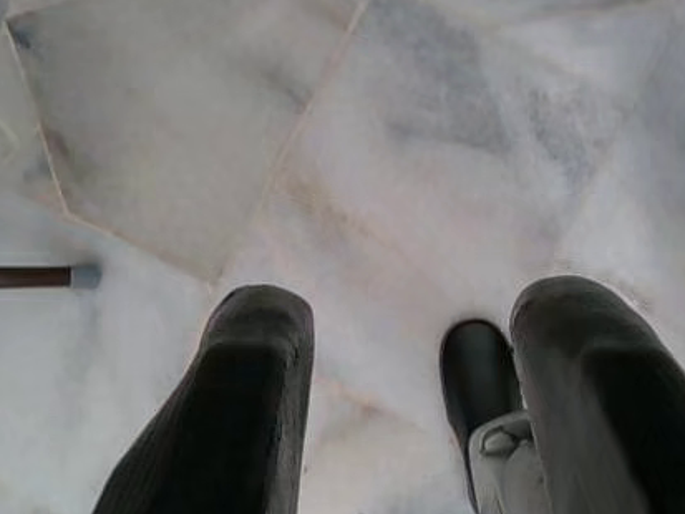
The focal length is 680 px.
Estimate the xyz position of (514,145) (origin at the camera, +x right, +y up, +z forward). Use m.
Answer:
(0.157, 0.102, 0.607)

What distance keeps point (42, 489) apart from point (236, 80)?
0.434 metres

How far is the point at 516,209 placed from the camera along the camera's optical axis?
0.606m

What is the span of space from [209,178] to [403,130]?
187 mm

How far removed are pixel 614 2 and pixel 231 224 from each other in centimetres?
40.4

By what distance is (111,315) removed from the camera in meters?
0.645

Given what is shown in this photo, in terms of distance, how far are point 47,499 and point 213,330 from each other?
0.665m

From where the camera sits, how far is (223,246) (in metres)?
0.635

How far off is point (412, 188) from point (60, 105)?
0.345 metres

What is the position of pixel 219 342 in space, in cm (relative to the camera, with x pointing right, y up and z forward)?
(-1.4, -1.0, 7.7)

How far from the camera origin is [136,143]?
64.6 centimetres

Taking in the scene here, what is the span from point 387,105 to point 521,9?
0.149m

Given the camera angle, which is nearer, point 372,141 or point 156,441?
point 156,441

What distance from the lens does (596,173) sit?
1.961 ft

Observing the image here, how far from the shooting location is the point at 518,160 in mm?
606

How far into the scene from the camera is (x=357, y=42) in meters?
0.624

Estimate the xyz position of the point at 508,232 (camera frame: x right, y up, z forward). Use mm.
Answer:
(151, 22, 607)

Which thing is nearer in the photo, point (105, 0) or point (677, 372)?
point (677, 372)

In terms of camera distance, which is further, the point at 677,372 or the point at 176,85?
the point at 176,85

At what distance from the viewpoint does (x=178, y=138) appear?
0.642 metres

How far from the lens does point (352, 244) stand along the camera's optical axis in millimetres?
623
